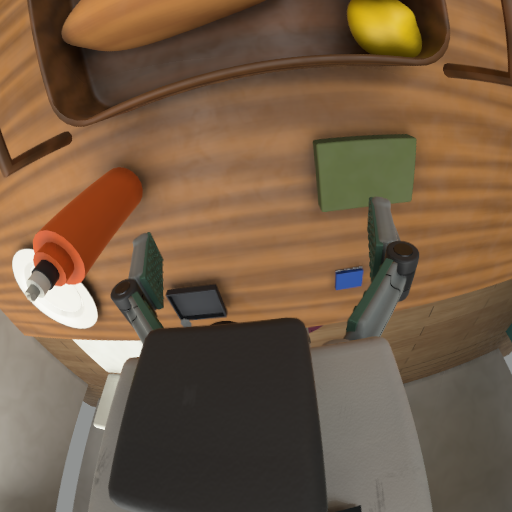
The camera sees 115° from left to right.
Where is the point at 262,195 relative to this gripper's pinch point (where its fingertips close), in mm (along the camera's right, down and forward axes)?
(7, -67, 189)

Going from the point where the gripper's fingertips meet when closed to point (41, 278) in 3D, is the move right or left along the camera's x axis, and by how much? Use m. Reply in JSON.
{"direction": "left", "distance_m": 0.187}

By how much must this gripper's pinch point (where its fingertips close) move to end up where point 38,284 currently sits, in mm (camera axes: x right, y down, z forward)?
(-186, 41, 2)

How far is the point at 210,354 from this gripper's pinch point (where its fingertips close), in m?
0.12

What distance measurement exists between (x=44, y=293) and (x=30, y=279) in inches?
0.71

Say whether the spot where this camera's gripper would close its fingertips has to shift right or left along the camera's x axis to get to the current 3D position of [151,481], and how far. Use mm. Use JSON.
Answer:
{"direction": "left", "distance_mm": 16}

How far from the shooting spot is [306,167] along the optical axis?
0.32 meters

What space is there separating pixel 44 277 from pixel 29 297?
23 millimetres

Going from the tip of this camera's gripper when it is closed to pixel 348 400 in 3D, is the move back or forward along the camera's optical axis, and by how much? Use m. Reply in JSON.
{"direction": "back", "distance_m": 0.111}

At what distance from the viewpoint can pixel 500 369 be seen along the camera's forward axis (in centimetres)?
219.9

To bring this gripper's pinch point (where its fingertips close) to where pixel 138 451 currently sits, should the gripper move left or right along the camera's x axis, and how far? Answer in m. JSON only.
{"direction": "left", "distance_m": 0.019}

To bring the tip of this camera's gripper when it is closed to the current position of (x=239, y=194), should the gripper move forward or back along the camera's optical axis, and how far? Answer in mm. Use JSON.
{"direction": "forward", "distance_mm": 188}

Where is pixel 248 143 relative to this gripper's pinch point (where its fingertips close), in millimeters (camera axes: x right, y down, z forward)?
(-11, -125, 143)

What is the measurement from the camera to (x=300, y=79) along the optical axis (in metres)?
0.25

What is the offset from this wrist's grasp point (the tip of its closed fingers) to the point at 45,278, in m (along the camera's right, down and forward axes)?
(-0.185, 0.037, 0.011)

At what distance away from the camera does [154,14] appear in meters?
0.15

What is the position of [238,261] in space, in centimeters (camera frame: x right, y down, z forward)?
(-2.9, 0.9, 41.8)

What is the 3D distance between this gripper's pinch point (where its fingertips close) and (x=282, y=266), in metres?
0.27

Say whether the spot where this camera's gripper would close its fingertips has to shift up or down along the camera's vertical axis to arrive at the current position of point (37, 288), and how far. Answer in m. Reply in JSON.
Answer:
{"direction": "down", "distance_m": 0.045}

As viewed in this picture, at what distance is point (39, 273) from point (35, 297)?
2.2cm
